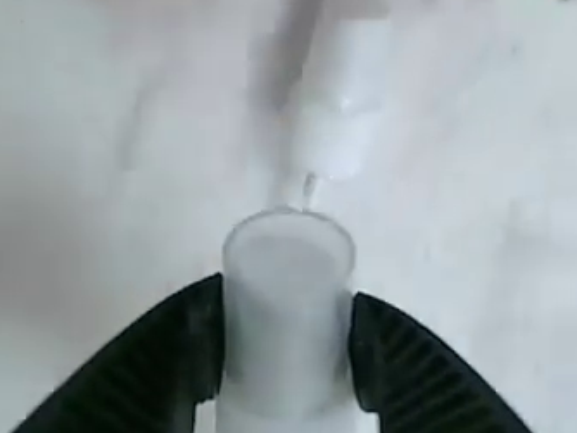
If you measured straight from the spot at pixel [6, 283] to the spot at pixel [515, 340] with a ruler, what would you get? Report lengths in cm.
As the crow flies, the spot at pixel [6, 283] to the spot at pixel [515, 340] is 15.6 centimeters.
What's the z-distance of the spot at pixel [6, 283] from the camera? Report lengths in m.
The z-distance from the camera to the spot at pixel [6, 283] is 0.240 meters.
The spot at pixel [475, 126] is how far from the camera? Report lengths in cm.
The spot at pixel [475, 126] has a depth from the camera of 20.9 centimeters.
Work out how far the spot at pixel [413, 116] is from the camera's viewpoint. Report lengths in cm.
Relative to the camera, the spot at pixel [413, 116] sits at a depth of 20.9 centimeters.
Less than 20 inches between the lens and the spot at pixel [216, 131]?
Yes.
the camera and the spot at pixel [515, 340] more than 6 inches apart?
Yes.
